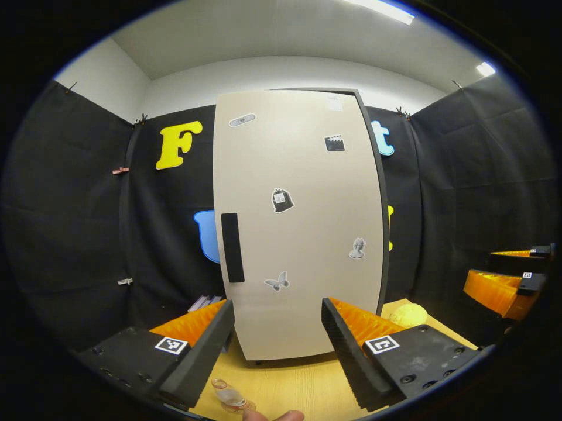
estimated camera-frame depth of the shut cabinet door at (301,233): 0.39 m
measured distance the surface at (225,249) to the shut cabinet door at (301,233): 0.17 m
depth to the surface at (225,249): 0.39 m
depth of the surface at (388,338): 0.06 m
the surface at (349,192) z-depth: 0.39 m
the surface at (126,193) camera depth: 0.83 m
